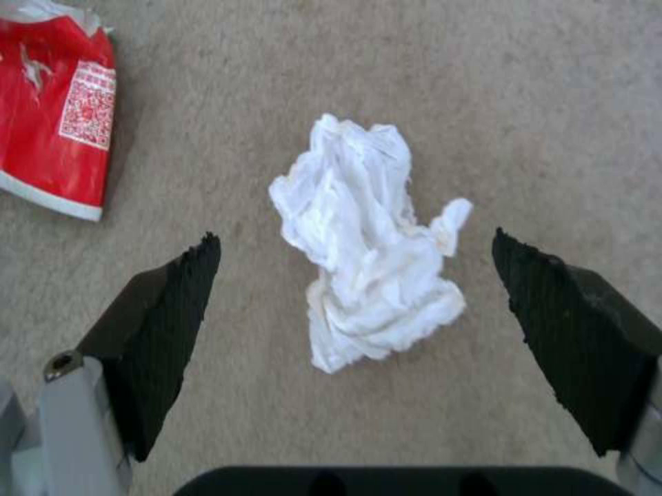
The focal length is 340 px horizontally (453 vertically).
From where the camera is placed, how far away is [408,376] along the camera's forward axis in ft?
0.589

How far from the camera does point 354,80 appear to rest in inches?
8.41

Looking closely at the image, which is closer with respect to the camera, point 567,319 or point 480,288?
point 567,319

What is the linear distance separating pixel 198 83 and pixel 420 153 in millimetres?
145

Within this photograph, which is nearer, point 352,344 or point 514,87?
point 352,344

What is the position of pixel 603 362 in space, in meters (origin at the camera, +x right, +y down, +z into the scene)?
(0.063, 0.020, 0.078)

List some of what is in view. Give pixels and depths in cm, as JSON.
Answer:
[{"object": "crumpled white tissue", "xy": [369, 242], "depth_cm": 17.4}]

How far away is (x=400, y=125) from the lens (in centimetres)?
20.8

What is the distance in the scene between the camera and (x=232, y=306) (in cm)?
18.8

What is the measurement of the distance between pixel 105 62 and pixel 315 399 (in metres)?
0.187

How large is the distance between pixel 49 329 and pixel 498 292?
0.819 feet

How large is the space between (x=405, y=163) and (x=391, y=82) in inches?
1.81

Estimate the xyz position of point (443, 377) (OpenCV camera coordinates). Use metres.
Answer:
(0.059, 0.052, 0.179)

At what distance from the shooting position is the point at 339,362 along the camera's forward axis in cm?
17.7

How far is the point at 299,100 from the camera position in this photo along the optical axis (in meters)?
0.211

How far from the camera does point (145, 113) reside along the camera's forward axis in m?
0.213

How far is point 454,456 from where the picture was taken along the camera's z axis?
0.563 feet
